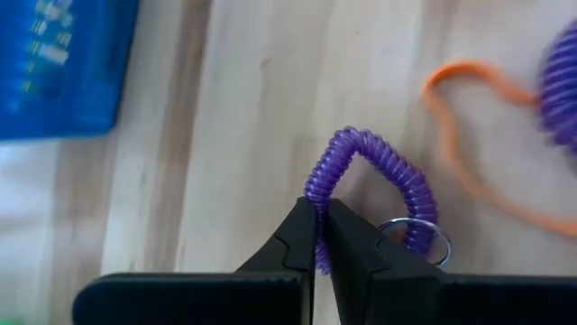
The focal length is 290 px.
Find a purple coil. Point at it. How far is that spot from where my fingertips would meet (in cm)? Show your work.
Where the fingertips would meet: pixel (317, 215), depth ≈ 11.0 cm
Purple coil: pixel (557, 94), depth ≈ 7.8 cm
Forward = object depth - fingertip depth = 7.8 - 11.0 = -3.2 cm
Right of the fingertips ≈ 6.2 cm
Down from the fingertips ≈ -3.8 cm
Straight-line distance = √(forward² + right² + down²) = √((-3.2)² + 6.2² + (-3.8)²) = 7.9 cm
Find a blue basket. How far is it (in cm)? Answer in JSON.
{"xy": [65, 36], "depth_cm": 10.9}
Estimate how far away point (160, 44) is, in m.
0.13
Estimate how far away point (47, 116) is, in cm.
10.9
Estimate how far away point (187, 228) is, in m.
0.13
